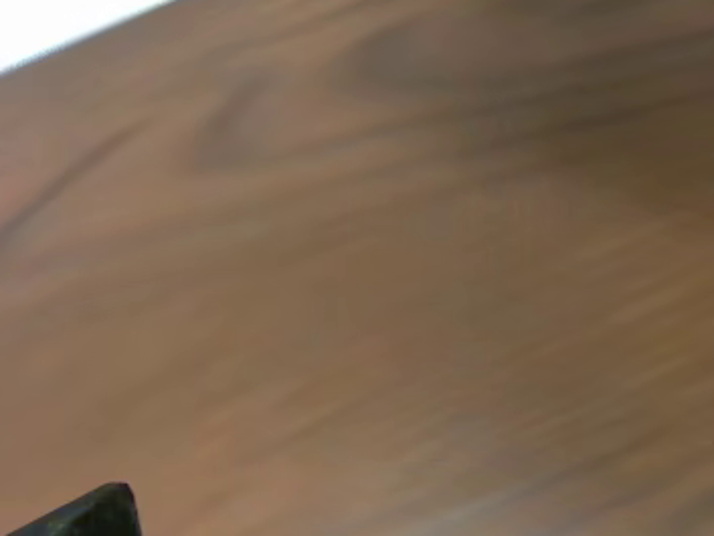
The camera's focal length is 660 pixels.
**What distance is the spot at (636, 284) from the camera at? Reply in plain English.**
I'd estimate 259 mm.

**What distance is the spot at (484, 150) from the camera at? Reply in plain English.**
I'd estimate 294 mm.

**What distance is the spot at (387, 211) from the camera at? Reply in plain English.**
I'd estimate 303 mm.

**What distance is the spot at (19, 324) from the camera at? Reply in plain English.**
I'd estimate 358 mm.

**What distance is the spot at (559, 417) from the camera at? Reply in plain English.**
I'd estimate 259 mm.

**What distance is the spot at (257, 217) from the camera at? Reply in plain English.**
I'd estimate 325 mm.

